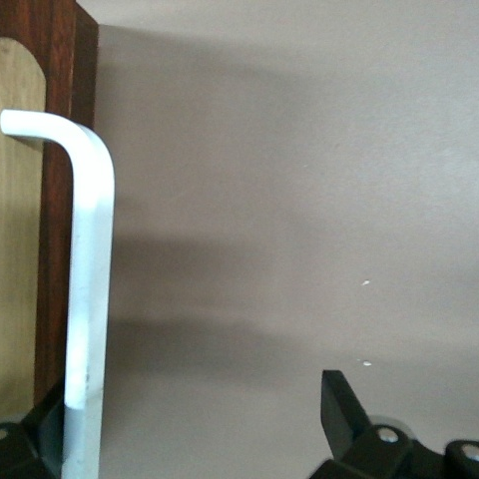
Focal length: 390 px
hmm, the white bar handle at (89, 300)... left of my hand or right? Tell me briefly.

To grasp the white bar handle at (89, 300), the jaws have to slide left.

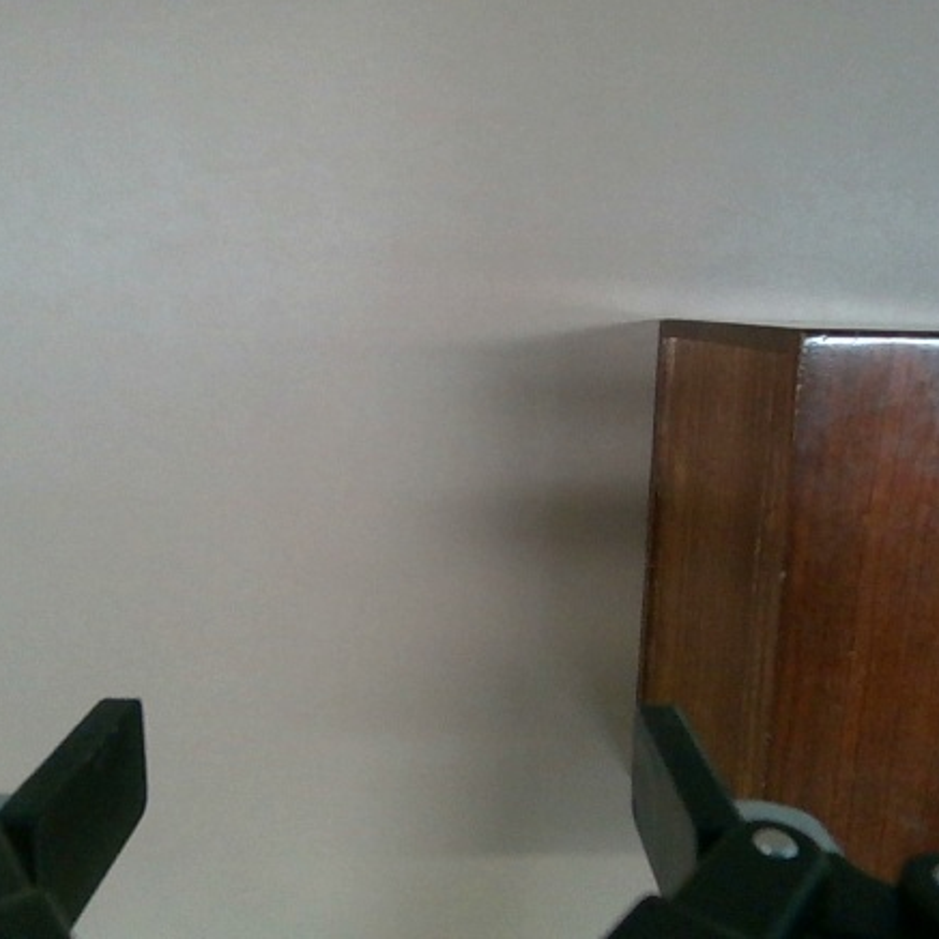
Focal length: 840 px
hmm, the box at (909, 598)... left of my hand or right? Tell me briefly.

To grasp the box at (909, 598), the jaws have to slide right.

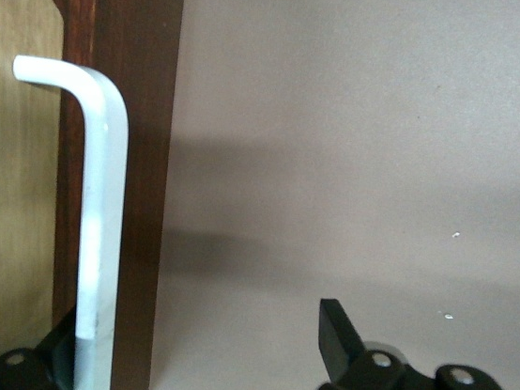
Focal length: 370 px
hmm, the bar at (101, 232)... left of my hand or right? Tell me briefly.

To grasp the bar at (101, 232), the jaws have to slide left.

